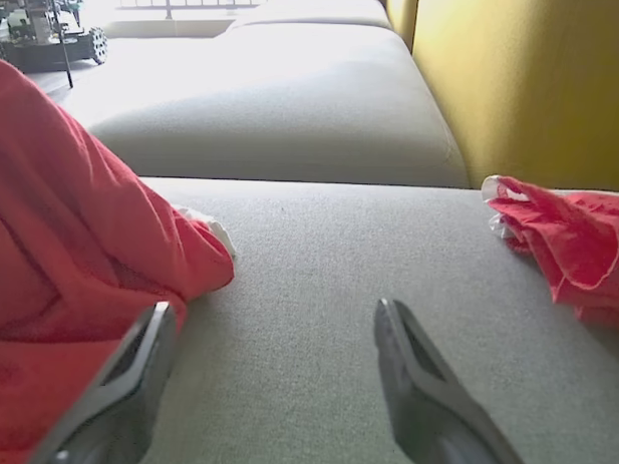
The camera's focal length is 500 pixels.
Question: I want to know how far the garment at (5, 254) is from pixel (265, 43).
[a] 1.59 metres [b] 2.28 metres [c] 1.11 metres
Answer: c

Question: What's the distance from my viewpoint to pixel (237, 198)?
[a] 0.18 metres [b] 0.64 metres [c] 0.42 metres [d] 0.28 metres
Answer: c

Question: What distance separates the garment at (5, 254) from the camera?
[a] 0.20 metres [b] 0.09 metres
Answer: a

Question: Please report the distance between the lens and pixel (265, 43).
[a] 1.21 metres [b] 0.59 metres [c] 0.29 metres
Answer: a

